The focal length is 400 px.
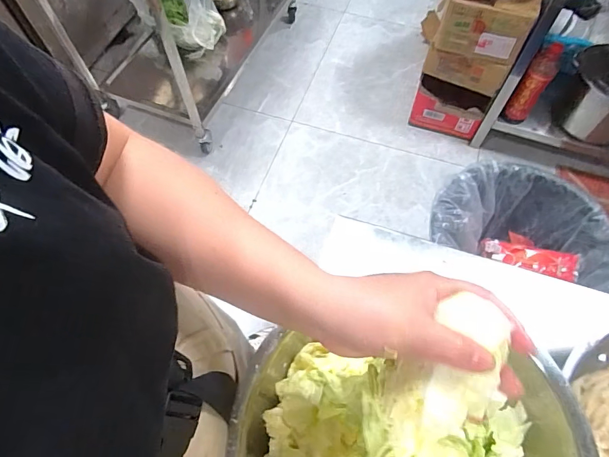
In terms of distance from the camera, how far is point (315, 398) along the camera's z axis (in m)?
0.405

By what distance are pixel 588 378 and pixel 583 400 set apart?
2.6cm

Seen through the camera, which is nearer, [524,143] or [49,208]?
[49,208]

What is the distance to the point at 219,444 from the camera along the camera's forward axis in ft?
1.117

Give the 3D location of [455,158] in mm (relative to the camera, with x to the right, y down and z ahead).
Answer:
(630, -290, 1661)

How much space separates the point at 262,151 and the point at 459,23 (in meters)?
0.857

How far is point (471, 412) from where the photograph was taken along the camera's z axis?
0.277 metres

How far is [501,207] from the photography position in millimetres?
1155

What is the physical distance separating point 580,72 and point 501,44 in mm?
437

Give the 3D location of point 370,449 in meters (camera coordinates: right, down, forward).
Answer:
(0.046, 0.154, 0.279)

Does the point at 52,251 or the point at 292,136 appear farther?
the point at 292,136

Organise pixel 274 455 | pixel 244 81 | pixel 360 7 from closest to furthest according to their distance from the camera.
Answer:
pixel 274 455 < pixel 244 81 < pixel 360 7

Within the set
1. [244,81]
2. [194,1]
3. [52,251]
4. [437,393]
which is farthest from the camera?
[244,81]

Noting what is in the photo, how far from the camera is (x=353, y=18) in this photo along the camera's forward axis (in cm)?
205.9

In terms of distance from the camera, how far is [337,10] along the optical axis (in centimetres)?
207.3

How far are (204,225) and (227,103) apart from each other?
5.205 ft

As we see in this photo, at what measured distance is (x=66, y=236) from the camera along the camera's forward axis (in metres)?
0.184

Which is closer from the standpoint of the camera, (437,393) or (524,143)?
(437,393)

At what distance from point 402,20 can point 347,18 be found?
0.279 metres

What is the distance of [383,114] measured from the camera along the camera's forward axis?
1.775 meters

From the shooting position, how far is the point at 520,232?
1.145 metres

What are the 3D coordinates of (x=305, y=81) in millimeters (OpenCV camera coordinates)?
(4, -694, 1879)

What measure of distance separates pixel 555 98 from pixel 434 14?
2.292ft
